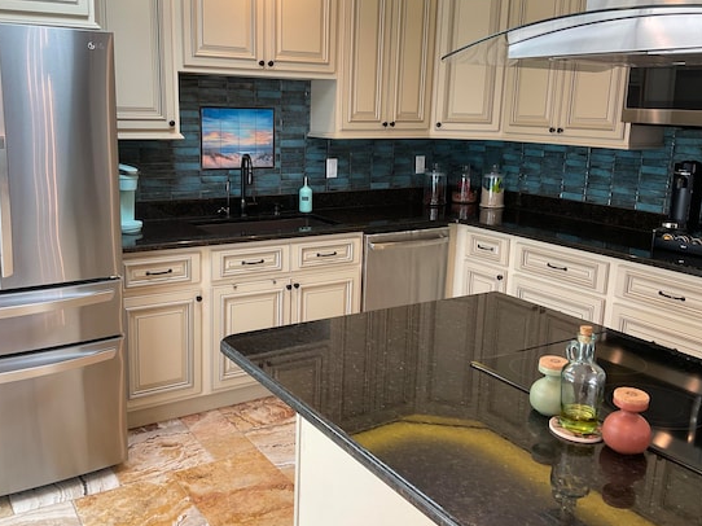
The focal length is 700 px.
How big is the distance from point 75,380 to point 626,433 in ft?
6.96

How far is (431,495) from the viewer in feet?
3.87

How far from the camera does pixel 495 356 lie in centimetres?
181

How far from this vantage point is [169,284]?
3203mm

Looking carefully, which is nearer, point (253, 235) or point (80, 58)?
point (80, 58)

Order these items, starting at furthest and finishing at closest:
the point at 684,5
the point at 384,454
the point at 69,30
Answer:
the point at 69,30 → the point at 384,454 → the point at 684,5

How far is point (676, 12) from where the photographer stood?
1114mm

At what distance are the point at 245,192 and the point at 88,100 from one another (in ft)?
4.68

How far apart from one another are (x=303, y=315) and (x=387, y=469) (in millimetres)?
2420

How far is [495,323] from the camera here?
208cm

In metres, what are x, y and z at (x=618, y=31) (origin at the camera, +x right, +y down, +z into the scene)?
(0.46, -0.40, 1.22)

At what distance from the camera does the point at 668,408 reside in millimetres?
1538

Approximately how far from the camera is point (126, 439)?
115 inches

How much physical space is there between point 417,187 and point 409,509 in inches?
133

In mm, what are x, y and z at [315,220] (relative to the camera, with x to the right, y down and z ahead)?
(-200, -235, 3894)

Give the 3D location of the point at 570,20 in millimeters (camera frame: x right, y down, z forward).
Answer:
(403, -446, 1290)

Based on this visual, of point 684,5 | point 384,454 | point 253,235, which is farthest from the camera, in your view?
point 253,235

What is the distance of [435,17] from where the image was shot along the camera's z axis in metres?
4.04

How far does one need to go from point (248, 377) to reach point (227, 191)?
41.5 inches

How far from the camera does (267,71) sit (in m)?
3.57

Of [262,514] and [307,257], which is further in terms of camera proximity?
[307,257]

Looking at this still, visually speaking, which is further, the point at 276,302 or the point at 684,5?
the point at 276,302

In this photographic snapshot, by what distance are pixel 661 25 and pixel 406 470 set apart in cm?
87
